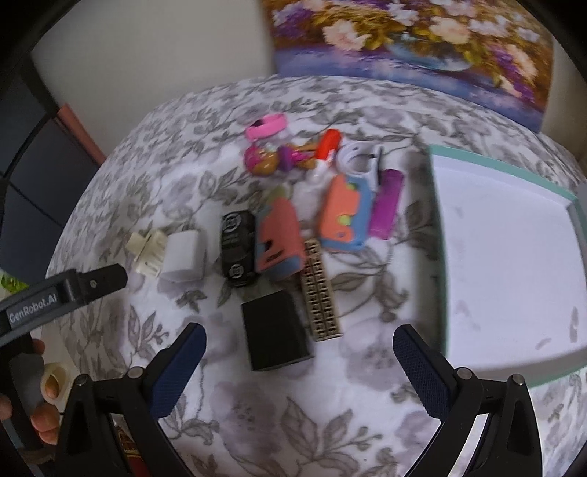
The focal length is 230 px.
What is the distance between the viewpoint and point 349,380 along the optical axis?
0.14 meters

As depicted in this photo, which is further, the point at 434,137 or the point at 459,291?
the point at 434,137

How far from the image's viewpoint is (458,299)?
5.80 inches

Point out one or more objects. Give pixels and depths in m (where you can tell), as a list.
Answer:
- black toy car [239,252]: 0.182 m
- pink ring [265,125]
- black charger [275,336]: 0.142 m
- flower painting [410,44]
- teal-rimmed white tray [440,235]: 0.154 m
- patterned strip [320,291]: 0.163 m

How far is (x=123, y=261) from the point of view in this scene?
0.786 ft

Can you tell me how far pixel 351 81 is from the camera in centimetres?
31.7

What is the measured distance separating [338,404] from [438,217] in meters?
0.17

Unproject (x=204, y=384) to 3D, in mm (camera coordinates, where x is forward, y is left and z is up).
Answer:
(160, 80, -108)

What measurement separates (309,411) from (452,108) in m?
0.46

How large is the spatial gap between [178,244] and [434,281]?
0.762ft

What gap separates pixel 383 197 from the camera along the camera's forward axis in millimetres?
192

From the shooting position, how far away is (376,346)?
15.2cm

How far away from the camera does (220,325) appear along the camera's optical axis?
0.18 meters

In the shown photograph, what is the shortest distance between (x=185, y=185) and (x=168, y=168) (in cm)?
8.1

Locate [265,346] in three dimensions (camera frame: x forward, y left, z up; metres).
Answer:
(0.141, 0.021, -0.058)

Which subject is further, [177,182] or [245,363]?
[177,182]

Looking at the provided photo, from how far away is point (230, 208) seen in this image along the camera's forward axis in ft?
0.76

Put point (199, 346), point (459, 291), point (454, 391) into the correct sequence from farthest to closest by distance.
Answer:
1. point (459, 291)
2. point (199, 346)
3. point (454, 391)
